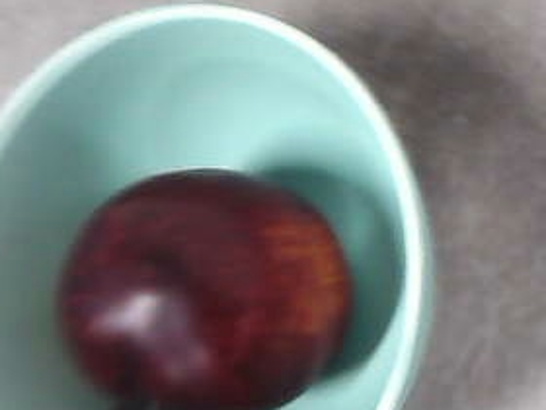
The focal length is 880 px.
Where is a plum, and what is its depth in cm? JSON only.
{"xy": [205, 293], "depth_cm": 18.3}
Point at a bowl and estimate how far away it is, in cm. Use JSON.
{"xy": [12, 252], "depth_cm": 20.9}
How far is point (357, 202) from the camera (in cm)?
22.6
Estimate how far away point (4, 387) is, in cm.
19.8
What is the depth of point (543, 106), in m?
0.22
